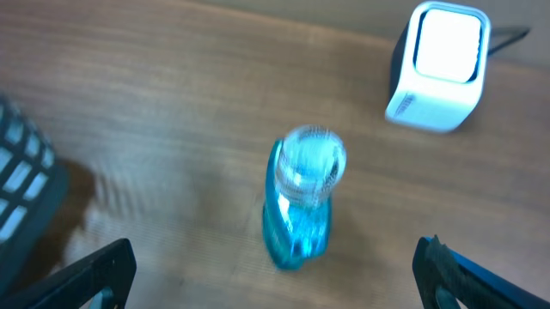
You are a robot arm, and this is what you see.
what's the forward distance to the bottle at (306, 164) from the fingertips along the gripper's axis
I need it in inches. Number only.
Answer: 1.7
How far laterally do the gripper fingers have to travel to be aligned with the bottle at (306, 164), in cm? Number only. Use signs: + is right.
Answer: 1.5
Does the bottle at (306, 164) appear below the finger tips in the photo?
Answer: no
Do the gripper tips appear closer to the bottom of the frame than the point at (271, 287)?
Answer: no
